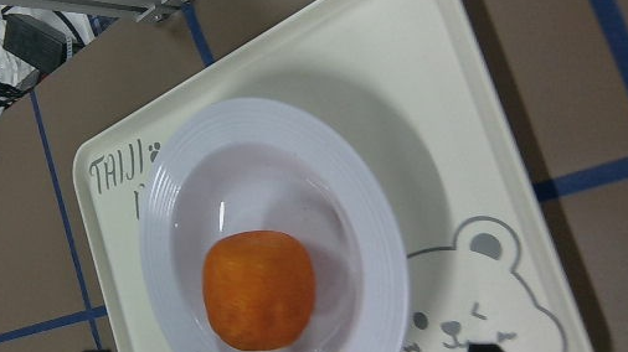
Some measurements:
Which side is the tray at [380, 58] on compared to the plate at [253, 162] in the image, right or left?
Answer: right
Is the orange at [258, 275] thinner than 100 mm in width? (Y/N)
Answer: Y
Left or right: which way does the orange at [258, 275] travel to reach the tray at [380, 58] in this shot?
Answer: right
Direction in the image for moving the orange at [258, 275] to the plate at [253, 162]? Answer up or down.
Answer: up
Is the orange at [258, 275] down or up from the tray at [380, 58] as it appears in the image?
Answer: down
